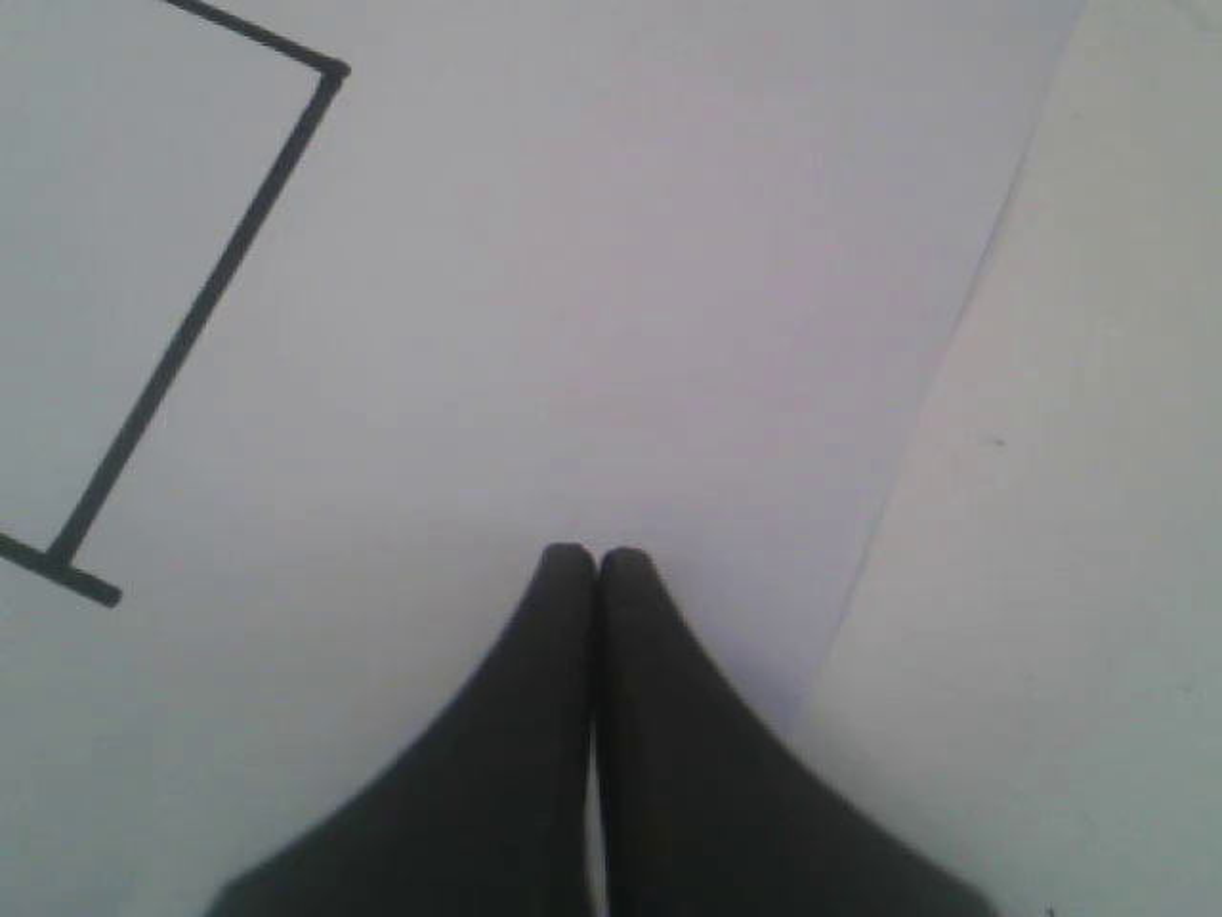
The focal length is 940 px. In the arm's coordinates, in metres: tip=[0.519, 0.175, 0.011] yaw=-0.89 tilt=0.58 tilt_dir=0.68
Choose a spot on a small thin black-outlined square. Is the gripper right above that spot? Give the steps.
Small thin black-outlined square: pixel (115, 251)
Going straight down, the gripper lands at: (603, 666)
Gap right in the image ≈ -0.073 m
Gap up in the image ≈ 0.059 m
Image right, in the arm's axes = (cos(yaw), sin(yaw)) = (cos(-0.89), sin(-0.89)) = (0.629, -0.777)
Image up, in the arm's axes = (-sin(yaw), cos(yaw)) = (0.777, 0.629)
Move = gap right · image right + gap up · image up = -0.073 · (0.629, -0.777) + 0.059 · (0.777, 0.629) = (0.000, 0.094) m
New position = tip + move = (0.519, 0.175) + (0.000, 0.094) = (0.519, 0.269) m
Distance to move = √(0.000² + 0.094²) = 0.094 m
Lined up (within 0.02 m)? 0.094 ≥ 0.02, so no
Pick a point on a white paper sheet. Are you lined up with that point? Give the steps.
White paper sheet: pixel (631, 287)
Going straight down, the gripper lands at: (603, 666)
Gap right in the image ≈ 0.004 m
Gap up in the image ≈ 0.056 m
Image right, in the arm's axes = (cos(yaw), sin(yaw)) = (cos(-0.89), sin(-0.89)) = (0.629, -0.777)
Image up, in the arm's axes = (-sin(yaw), cos(yaw)) = (0.777, 0.629)
Move = gap right · image right + gap up · image up = 0.004 · (0.629, -0.777) + 0.056 · (0.777, 0.629) = (0.046, 0.032) m
New position = tip + move = (0.519, 0.175) + (0.046, 0.032) = (0.565, 0.207) m
Distance to move = √(0.046² + 0.032²) = 0.056 m
Lined up (within 0.02 m)? 0.056 ≥ 0.02, so no
